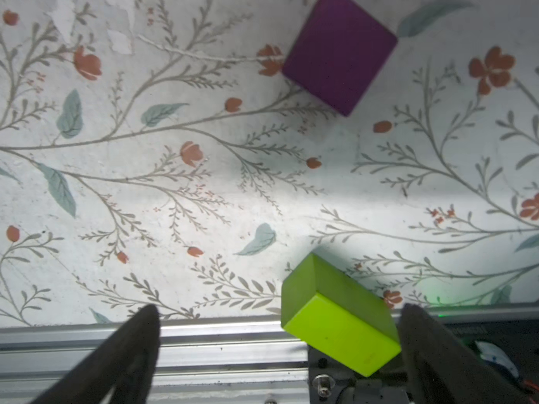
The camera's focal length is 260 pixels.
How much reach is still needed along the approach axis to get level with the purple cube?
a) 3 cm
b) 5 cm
a)
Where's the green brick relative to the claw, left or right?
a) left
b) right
b)
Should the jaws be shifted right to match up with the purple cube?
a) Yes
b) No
a)
